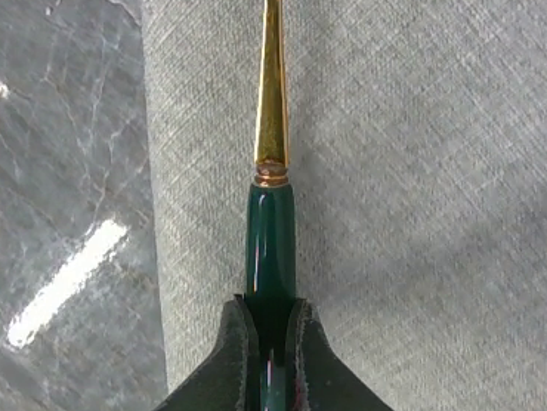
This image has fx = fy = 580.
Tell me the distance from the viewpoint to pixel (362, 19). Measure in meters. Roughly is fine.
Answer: 0.13 meters
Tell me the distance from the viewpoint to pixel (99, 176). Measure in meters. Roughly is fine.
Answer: 0.18 meters
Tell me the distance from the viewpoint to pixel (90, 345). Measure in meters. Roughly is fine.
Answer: 0.20 meters
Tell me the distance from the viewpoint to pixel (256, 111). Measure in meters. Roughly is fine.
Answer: 0.15 meters
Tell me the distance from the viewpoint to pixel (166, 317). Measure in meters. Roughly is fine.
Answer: 0.17 meters
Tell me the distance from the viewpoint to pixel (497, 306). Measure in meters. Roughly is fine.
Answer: 0.14 meters
